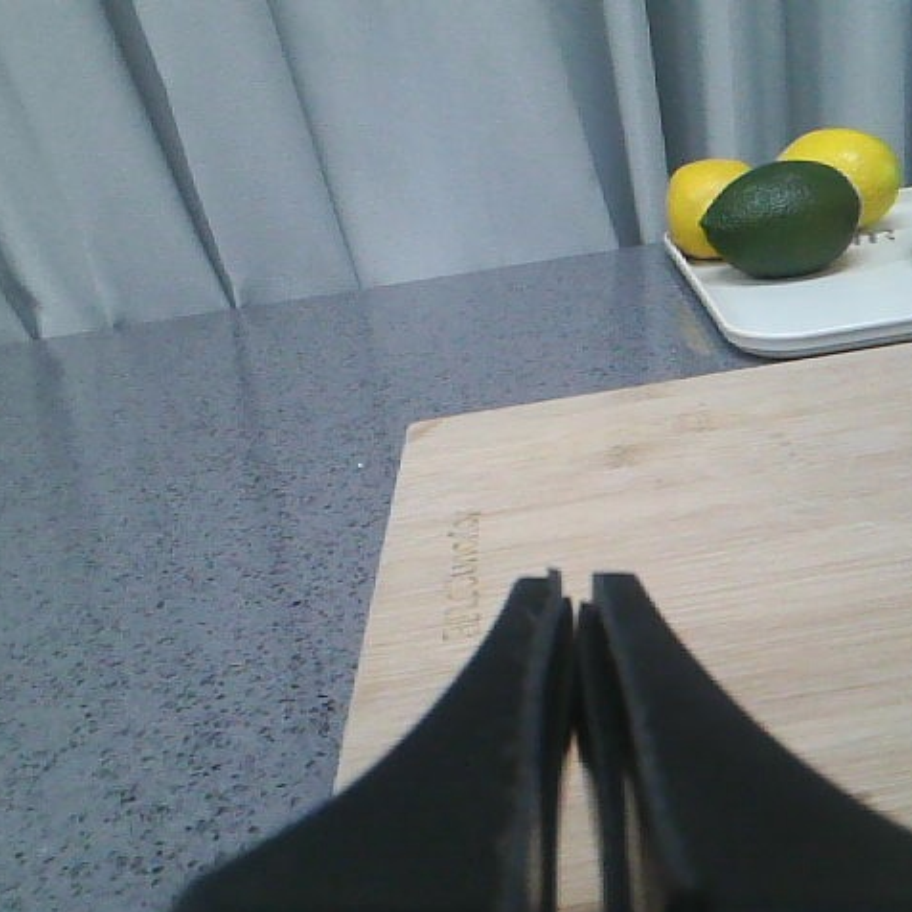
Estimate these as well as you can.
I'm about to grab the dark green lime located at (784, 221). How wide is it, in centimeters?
Around 8.5 cm.

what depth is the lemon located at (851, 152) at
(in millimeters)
Around 587 mm.

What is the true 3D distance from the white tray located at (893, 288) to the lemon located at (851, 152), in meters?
Around 0.129 m.

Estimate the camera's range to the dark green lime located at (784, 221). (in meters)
Around 0.512 m.

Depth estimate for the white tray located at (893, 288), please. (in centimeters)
Around 50.2 cm.

